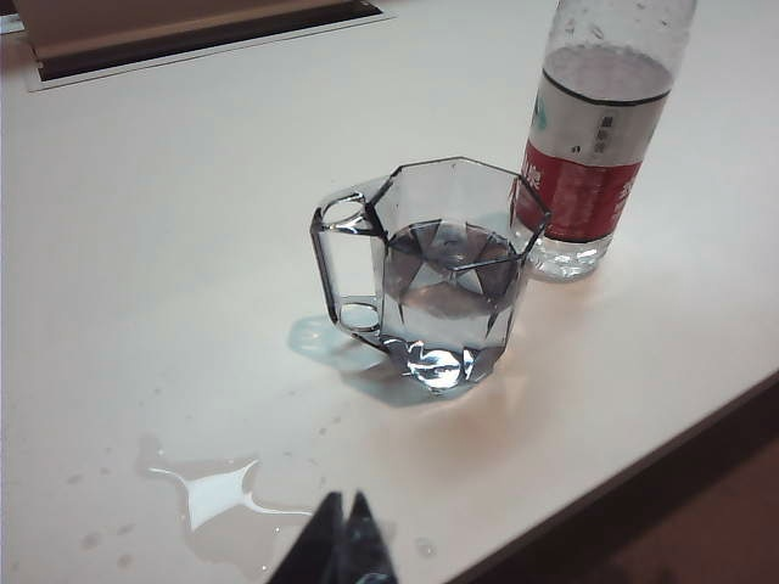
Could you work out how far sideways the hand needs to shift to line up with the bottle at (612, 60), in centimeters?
Right 10.8 centimetres
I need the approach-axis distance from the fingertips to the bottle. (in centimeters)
22.1 centimetres
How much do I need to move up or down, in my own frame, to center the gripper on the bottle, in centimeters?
Up 4.8 centimetres
